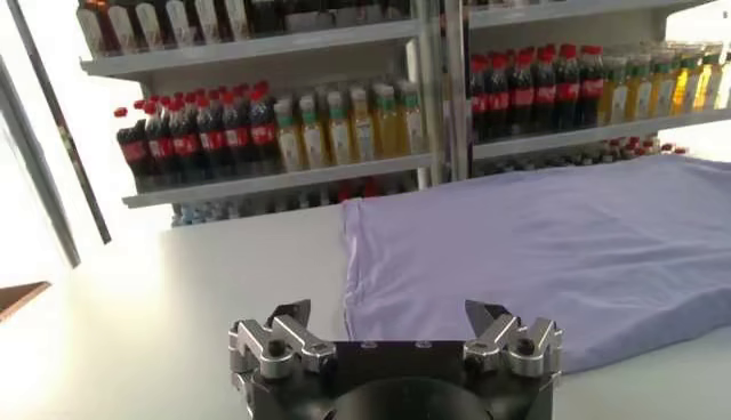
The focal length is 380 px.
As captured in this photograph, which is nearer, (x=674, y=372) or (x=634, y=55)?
(x=674, y=372)

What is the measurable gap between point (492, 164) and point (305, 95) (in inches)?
27.76

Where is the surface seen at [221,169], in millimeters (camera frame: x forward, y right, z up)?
(1083, -417, 134)

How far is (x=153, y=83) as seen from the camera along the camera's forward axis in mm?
1308

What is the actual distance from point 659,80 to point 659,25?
483 millimetres

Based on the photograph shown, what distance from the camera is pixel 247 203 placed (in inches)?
51.70

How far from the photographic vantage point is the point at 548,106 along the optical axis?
111.1cm

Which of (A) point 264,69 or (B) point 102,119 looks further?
(B) point 102,119

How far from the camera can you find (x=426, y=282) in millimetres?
363

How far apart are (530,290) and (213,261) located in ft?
1.151

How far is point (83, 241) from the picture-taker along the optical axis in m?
1.813

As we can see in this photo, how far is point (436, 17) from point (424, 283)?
815 mm

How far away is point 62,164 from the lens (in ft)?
5.504

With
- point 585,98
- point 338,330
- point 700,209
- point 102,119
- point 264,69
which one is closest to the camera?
point 338,330

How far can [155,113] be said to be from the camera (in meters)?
1.057

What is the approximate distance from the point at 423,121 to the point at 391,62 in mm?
390

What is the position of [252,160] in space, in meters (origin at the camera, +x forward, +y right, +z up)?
(1.090, -0.326, 0.161)

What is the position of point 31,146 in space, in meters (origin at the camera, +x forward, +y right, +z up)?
(1.618, -1.449, 0.300)

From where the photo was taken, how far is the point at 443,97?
38.63 inches

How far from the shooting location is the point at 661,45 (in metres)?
1.263

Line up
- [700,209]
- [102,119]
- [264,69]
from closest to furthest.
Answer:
[700,209] → [264,69] → [102,119]

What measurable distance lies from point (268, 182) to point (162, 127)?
0.320 metres

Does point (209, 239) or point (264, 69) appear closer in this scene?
point (209, 239)
